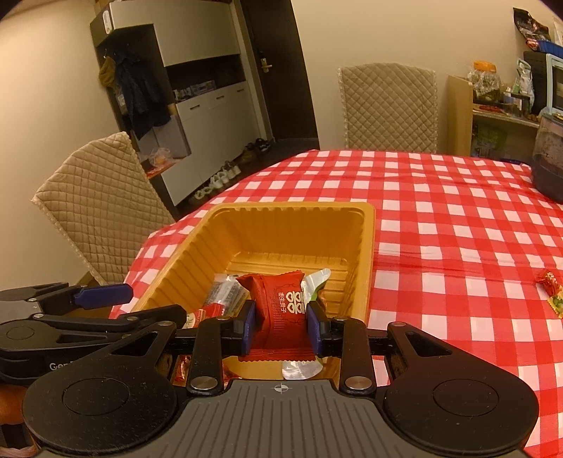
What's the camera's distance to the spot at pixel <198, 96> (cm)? ~212.7 cm.
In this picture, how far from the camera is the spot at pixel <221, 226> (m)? ~0.356 m.
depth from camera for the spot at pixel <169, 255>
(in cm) ~40.2 cm.
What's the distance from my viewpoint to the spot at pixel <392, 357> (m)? ~0.077 m.
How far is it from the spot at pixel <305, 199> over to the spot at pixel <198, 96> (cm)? ~227.6 cm.
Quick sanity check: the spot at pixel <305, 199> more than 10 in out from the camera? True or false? True.
